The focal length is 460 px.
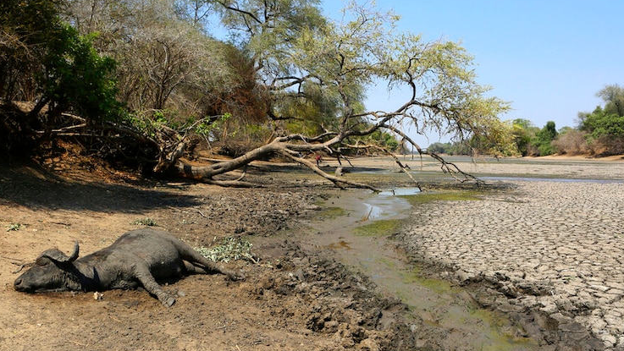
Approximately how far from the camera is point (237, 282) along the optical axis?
6.20 metres

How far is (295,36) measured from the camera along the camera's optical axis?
28821mm

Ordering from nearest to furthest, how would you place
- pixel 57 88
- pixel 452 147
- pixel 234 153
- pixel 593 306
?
1. pixel 593 306
2. pixel 57 88
3. pixel 452 147
4. pixel 234 153

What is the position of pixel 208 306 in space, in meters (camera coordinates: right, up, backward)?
(-1.18, -1.49, -5.23)

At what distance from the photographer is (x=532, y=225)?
1050cm

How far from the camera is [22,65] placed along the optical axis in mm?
10564

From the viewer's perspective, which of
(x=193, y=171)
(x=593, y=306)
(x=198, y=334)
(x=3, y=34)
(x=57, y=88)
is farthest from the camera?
(x=193, y=171)

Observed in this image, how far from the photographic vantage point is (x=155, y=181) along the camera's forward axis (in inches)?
631

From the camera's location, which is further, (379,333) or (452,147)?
(452,147)

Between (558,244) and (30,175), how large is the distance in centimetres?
1167

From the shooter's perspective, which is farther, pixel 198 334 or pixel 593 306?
pixel 593 306

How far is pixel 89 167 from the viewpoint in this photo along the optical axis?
14.4m

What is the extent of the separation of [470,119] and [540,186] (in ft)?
14.1

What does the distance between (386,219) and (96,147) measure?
10166 millimetres

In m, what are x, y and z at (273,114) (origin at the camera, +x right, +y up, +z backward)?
(-2.62, 4.17, -31.64)

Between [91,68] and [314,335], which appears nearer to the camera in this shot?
[314,335]

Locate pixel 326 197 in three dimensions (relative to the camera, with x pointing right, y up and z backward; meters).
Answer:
(0.52, -0.81, -16.91)

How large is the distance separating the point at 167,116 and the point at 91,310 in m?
15.2

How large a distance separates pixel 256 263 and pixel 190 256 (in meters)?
1.33

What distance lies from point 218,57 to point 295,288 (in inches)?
729

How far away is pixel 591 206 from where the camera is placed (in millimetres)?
13239

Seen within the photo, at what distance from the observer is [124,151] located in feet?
53.2

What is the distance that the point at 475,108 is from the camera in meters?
20.6
